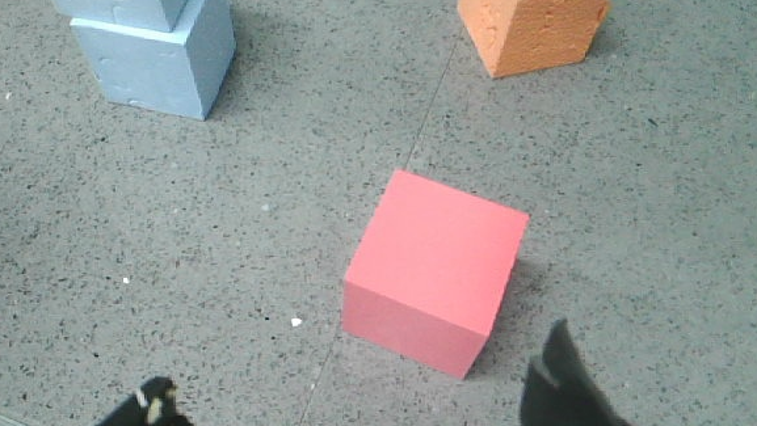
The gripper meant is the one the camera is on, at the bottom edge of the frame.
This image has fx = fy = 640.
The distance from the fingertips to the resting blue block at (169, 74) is 27 cm.
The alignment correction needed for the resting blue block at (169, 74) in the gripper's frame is 9 cm to the left and 3 cm up.
